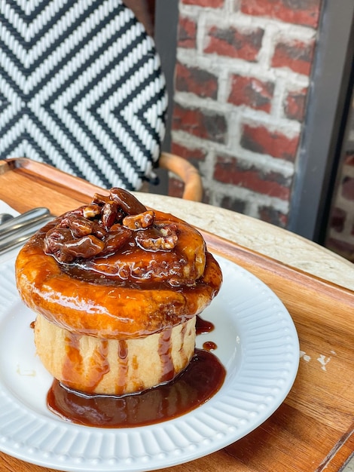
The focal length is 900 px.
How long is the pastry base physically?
around 0.077 m
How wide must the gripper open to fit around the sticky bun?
around 0.098 m
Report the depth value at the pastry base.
around 0.449 m
